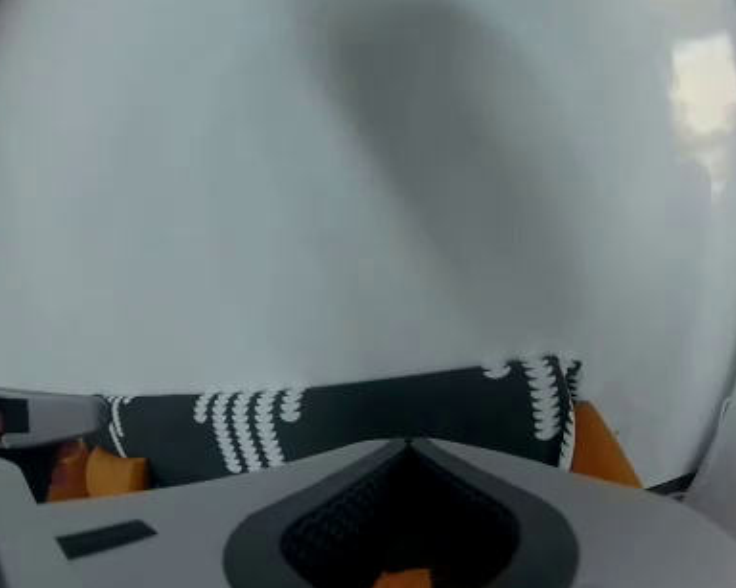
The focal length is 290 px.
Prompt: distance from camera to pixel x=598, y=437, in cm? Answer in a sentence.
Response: Looking through the camera, pixel x=598, y=437 is about 33.8 centimeters away.

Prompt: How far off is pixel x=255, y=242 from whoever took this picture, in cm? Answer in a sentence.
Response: Pixel x=255, y=242 is at a depth of 48.0 centimeters.

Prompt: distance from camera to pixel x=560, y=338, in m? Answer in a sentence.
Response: The camera is separated from pixel x=560, y=338 by 0.394 meters.

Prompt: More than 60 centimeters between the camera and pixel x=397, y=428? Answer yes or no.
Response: no

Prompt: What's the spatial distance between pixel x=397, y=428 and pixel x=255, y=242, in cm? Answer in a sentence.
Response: The segment joining pixel x=397, y=428 and pixel x=255, y=242 has a length of 38.9 centimeters.

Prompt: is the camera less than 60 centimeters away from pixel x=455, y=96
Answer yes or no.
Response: yes

